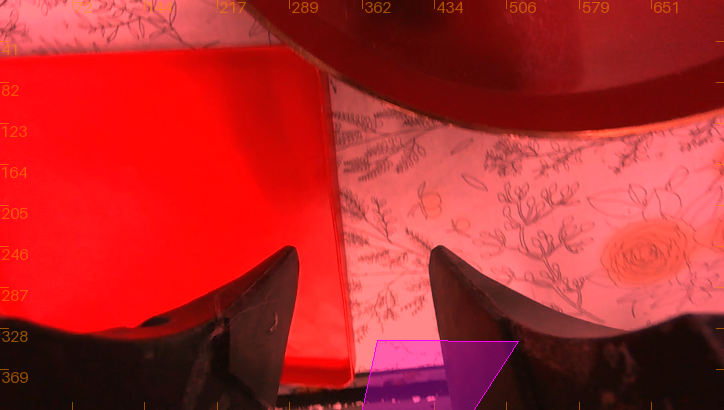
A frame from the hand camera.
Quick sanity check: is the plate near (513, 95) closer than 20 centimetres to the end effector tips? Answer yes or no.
Yes.
